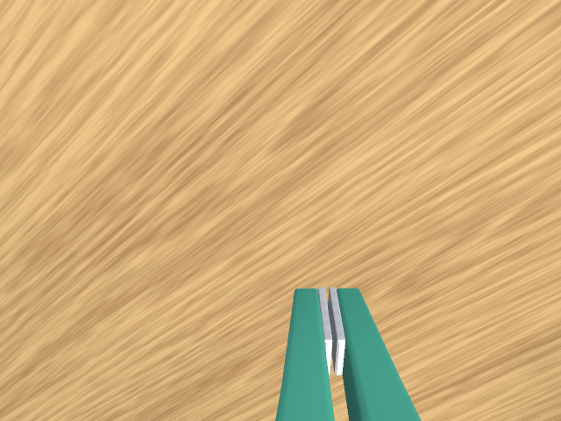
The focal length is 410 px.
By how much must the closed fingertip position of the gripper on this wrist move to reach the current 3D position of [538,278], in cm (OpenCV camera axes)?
(5.8, -0.3, 1.4)

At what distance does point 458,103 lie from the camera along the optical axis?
0.287ft

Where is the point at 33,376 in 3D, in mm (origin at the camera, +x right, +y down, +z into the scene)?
(-81, 55, 136)

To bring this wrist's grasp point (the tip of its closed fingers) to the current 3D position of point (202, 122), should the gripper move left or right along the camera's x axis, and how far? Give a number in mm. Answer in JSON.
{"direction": "left", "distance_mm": 28}

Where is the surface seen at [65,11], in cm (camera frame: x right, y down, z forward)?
(-4.2, -3.9, 8.1)

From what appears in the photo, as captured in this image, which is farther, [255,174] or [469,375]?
[469,375]

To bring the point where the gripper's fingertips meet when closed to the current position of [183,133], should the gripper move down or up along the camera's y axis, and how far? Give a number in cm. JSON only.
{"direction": "up", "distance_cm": 3.9}

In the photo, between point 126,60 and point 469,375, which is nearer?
point 126,60

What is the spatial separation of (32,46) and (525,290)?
0.132 m

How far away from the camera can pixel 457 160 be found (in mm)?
94

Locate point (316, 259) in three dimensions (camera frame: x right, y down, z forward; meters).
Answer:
(0.010, 0.013, 0.109)

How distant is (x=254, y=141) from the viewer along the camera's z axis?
0.093 meters

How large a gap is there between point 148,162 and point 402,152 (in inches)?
2.31

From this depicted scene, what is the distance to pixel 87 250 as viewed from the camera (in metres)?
0.110

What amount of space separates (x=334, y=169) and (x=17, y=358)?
118 mm

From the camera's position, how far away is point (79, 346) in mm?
128

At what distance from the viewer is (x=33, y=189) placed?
10.1 cm

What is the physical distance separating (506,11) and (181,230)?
0.085 m

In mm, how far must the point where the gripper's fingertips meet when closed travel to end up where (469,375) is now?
66

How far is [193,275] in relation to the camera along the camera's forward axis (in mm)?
113

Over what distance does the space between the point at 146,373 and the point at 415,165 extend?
0.105 meters

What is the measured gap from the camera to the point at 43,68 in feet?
0.285

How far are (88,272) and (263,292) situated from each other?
0.159 ft

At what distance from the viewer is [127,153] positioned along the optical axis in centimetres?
9.6

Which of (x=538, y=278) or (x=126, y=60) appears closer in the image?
(x=126, y=60)
